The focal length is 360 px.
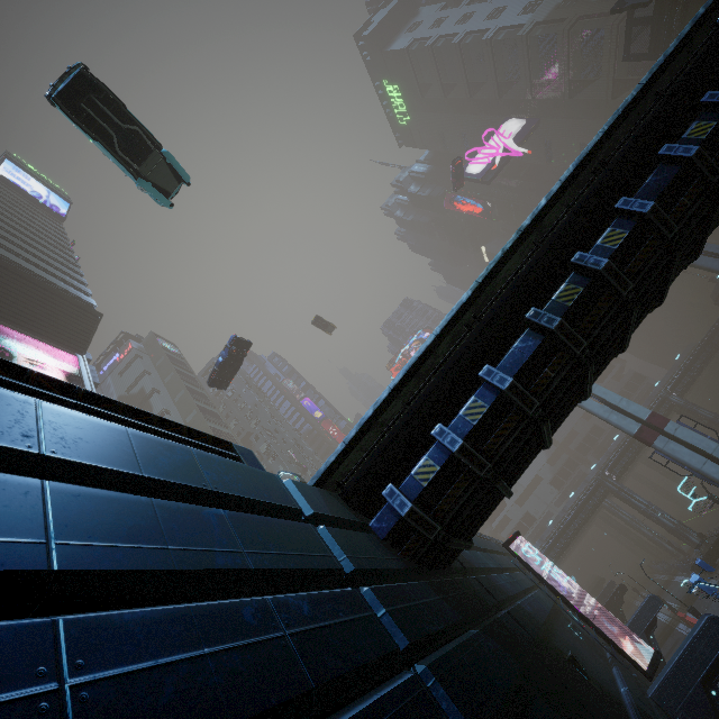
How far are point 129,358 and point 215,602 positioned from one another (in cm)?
7569

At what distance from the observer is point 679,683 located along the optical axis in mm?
12008

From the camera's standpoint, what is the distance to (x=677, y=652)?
12.5 metres

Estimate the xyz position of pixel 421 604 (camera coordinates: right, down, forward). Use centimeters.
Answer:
(86, 338, 495)

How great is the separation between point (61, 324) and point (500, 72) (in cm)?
6991

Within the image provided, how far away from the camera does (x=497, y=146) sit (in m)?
60.4

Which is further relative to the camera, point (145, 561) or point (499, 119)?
point (499, 119)

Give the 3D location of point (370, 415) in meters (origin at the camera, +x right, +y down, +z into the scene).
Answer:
(0.19, 0.98, 6.31)

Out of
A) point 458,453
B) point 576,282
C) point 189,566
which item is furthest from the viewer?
point 576,282

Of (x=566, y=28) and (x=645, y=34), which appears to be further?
(x=566, y=28)

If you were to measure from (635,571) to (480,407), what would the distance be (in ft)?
329

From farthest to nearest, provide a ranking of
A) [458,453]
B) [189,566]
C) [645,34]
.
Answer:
[645,34], [458,453], [189,566]

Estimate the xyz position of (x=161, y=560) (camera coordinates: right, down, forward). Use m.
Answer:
(-1.33, 1.34, 2.41)

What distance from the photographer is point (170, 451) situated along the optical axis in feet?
12.0

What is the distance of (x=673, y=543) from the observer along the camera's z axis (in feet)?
167

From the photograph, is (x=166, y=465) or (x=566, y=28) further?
(x=566, y=28)

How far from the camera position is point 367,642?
3.30 metres

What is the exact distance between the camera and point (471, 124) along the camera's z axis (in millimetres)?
69312

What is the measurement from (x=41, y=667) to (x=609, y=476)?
56.6 metres

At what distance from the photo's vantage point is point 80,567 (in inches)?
77.4

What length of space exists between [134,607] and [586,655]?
15.6 m

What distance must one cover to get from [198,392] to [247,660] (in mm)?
66847

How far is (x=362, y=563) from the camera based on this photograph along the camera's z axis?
4703 millimetres
